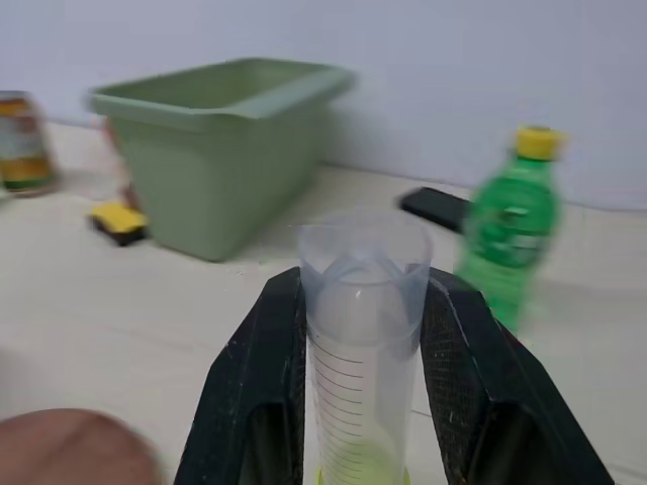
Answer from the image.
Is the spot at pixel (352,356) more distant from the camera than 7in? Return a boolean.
false
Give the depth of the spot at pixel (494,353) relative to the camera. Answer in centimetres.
6.4cm
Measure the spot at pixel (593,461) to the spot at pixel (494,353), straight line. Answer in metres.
0.018m
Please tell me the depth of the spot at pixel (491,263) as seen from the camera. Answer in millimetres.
297mm
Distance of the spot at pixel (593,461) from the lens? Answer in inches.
2.1in
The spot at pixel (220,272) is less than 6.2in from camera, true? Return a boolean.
false
